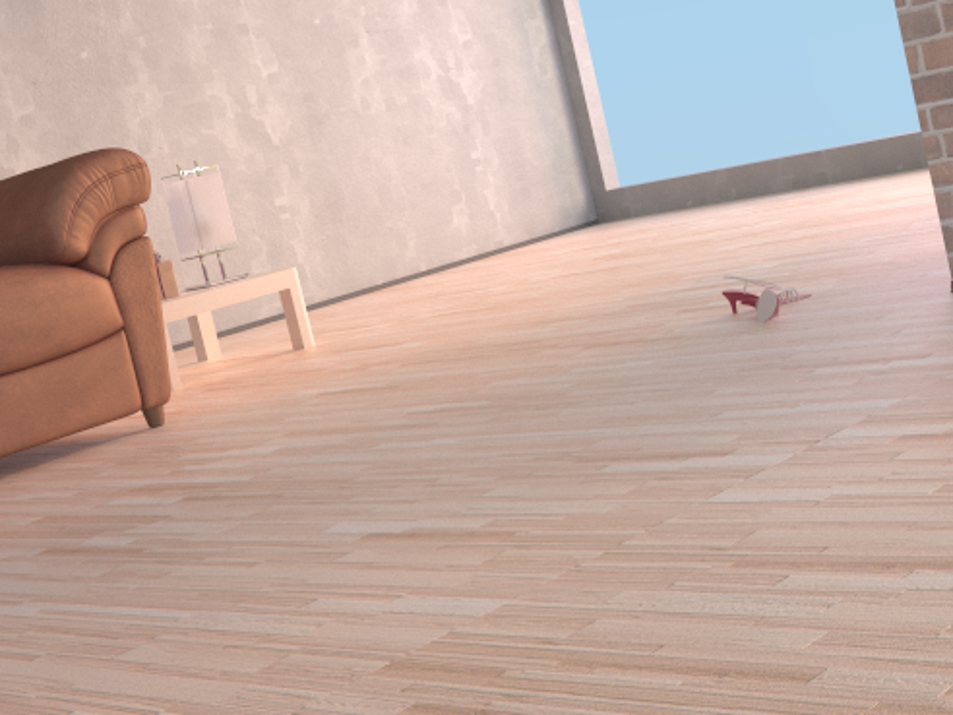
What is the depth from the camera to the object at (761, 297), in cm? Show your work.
Opposite edges: (725, 282), (808, 298)
Physical size parallel to the image plane ≈ 17.8 cm
Size in the image = √((808 - 725)² + (298 - 282)²) = 85 px
Focal length ≈ 1720 px
Depth = focal length × physical size / size in the image = 1720 × 17.8 / 85 = 360.2 cm
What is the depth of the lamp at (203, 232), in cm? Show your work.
Opposite edges: (197, 165), (224, 282)
Physical size parallel to the image plane ≈ 35.7 cm
Size in the image = √((224 - 197)² + (282 - 165)²) = 120 px
Depth = focal length × physical size / size in the image = 1720 × 35.7 / 120 = 511.7 cm
